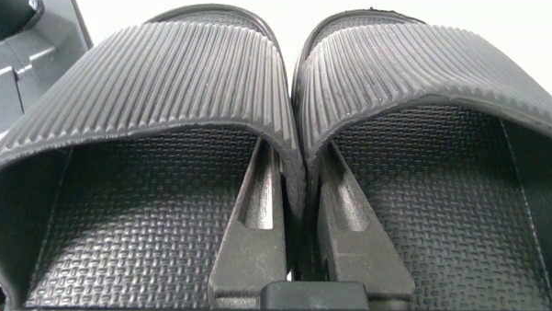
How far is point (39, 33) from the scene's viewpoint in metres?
0.303

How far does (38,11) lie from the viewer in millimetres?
309

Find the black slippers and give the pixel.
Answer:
[192, 80]

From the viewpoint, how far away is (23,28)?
0.991 feet

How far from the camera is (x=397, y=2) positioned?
42.5cm

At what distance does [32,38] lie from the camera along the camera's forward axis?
0.301 metres
